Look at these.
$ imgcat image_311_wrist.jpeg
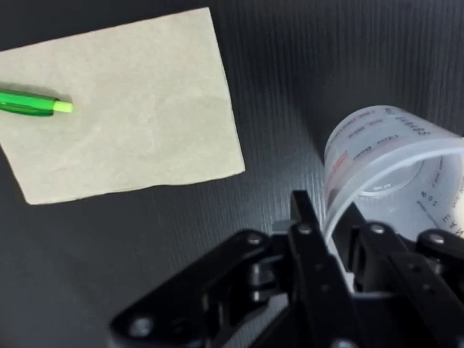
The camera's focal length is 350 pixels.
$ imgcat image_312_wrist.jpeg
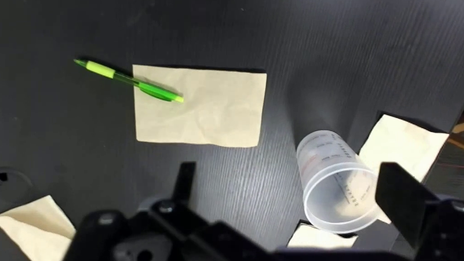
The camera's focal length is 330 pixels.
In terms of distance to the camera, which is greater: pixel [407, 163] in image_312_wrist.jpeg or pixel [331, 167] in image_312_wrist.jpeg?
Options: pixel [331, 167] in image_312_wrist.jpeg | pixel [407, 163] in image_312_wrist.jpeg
pixel [407, 163] in image_312_wrist.jpeg
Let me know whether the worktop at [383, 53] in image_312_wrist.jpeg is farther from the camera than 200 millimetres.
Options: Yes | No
Yes
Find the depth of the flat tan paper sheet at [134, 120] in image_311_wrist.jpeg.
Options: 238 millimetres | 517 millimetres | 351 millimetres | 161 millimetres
238 millimetres
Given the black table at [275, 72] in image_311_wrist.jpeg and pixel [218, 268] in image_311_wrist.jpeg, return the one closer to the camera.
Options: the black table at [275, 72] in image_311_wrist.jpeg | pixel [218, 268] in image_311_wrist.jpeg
pixel [218, 268] in image_311_wrist.jpeg
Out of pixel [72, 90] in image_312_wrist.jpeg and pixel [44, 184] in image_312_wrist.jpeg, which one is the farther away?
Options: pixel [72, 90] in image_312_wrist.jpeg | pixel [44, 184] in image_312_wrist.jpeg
pixel [44, 184] in image_312_wrist.jpeg
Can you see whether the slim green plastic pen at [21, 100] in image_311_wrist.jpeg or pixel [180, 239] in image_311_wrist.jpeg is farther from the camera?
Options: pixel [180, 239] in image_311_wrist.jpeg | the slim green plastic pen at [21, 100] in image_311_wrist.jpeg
pixel [180, 239] in image_311_wrist.jpeg
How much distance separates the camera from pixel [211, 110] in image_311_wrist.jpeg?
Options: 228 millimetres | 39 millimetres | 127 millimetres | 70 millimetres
228 millimetres
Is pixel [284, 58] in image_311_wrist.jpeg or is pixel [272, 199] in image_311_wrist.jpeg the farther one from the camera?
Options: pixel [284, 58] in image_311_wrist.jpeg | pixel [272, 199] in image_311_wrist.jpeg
pixel [272, 199] in image_311_wrist.jpeg
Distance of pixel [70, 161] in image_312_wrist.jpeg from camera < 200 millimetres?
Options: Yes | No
No
